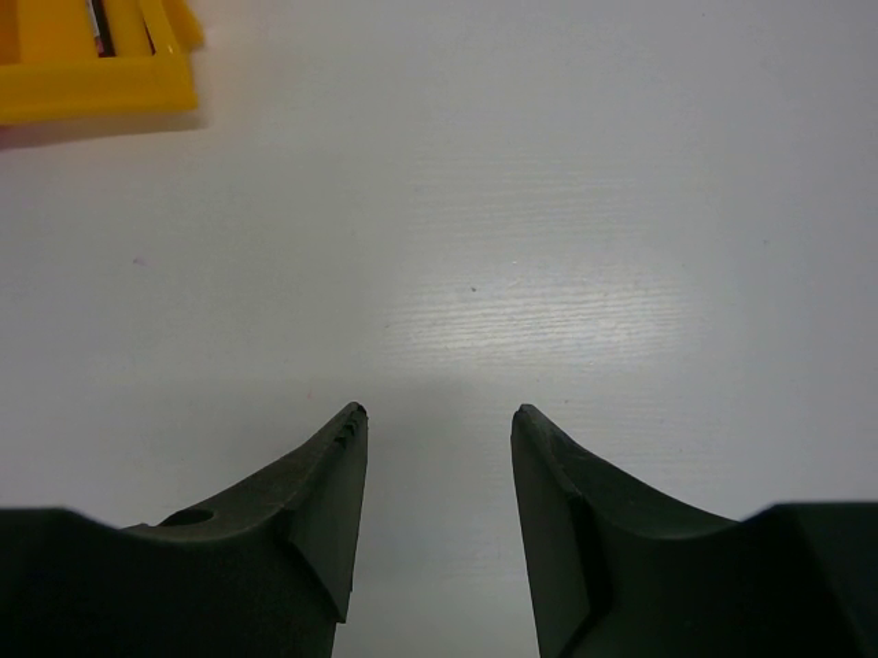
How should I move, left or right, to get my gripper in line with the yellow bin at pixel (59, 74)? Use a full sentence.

The yellow bin at pixel (59, 74) lies to the gripper's left.

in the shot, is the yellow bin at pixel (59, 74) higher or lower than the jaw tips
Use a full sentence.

In the shot, the yellow bin at pixel (59, 74) appears higher than the jaw tips.

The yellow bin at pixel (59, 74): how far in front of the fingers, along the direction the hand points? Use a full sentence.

The forward offset of the yellow bin at pixel (59, 74) from the gripper's fingertips along the gripper's axis is 21 centimeters.

